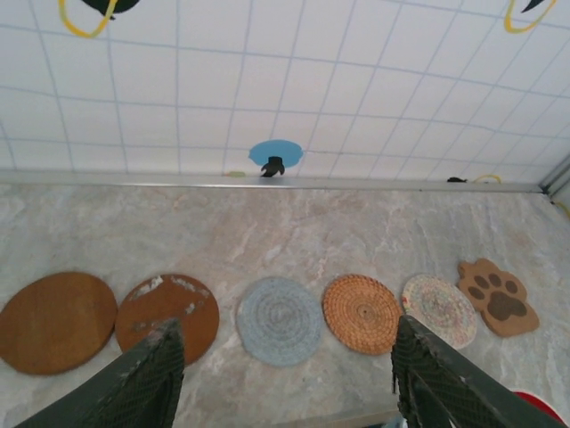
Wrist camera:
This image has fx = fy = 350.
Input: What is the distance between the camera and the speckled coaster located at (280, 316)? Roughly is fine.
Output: about 16 inches
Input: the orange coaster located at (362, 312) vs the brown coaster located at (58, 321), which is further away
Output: the orange coaster
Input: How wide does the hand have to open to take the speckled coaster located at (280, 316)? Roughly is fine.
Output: about 4 inches
